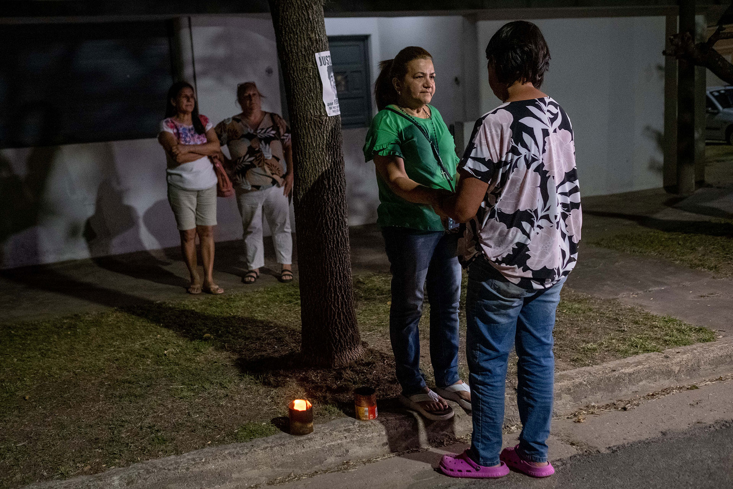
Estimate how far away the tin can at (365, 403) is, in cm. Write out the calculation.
Edge pixels: (364, 386), (367, 420)
True span ≈ 18.0 cm
Span in the image = √((367 - 364)² + (420 - 386)²) = 34 px
Focal length ≈ 750 px
Distance from the camera = focal length · true span / span in the image = 750 · 18.0 / 34 = 397.1 cm
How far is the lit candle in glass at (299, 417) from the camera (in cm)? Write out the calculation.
Edge pixels: (300, 399), (300, 435)
True span ≈ 18.3 cm
Span in the image = 435 - 399 = 36 px
Distance from the camera = focal length · true span / span in the image = 750 · 18.3 / 36 = 381.2 cm
